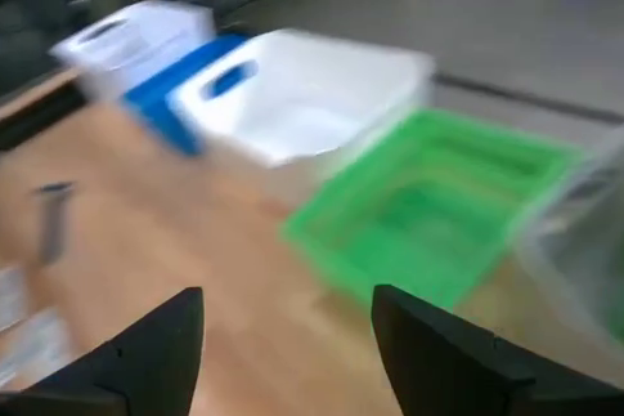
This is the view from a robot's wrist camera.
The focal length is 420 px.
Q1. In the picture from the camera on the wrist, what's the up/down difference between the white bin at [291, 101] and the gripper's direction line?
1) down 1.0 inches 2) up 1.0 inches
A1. 2

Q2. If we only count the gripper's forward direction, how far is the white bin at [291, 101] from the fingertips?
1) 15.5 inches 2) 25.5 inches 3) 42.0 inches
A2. 1

